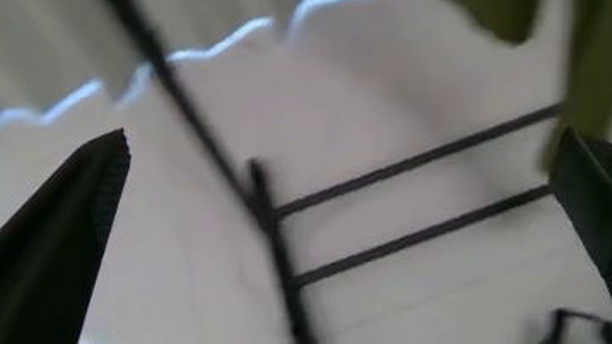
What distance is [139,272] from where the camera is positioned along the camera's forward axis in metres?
1.018

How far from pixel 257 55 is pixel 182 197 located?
385mm

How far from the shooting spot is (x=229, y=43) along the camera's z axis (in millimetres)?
1306

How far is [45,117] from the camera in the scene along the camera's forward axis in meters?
1.308

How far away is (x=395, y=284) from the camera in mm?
899

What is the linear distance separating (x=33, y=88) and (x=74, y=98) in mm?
92

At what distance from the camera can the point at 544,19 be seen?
3.725ft

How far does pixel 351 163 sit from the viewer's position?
104.7cm

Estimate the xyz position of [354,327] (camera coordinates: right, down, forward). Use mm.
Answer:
(76, 243, 876)

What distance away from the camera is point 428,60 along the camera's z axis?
1.147 metres

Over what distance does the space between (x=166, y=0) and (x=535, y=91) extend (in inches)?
30.68

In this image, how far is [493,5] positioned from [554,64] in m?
0.579

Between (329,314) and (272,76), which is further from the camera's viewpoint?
(272,76)

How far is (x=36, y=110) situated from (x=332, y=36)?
71.8cm

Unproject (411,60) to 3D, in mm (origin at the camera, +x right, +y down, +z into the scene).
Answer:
(218, -231, 1157)

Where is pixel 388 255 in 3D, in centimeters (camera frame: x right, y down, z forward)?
(13.7, 13.8, 92.6)

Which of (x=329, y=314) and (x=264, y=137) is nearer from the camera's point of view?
(x=329, y=314)

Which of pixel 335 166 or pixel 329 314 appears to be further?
pixel 335 166

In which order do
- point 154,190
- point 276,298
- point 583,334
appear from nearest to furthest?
point 583,334, point 276,298, point 154,190

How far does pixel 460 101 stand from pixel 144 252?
666 mm

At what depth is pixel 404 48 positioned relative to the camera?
1.179 m

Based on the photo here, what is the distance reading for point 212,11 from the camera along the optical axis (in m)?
1.242

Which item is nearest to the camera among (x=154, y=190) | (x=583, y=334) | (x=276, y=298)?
(x=583, y=334)
